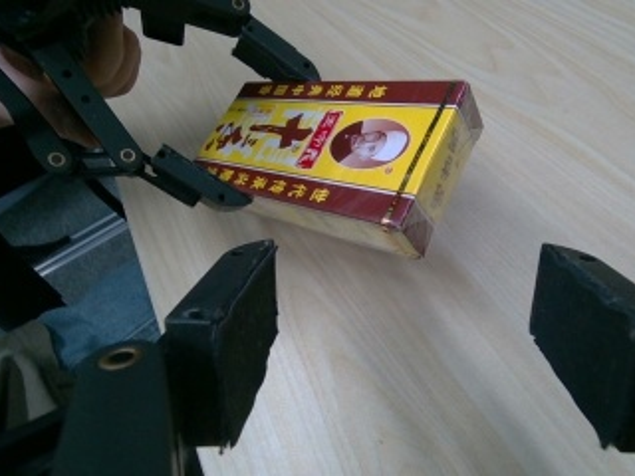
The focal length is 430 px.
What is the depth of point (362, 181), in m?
0.148
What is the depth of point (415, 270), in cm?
20.2
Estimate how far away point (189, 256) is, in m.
0.238
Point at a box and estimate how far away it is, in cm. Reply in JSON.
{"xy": [344, 151], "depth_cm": 15.8}
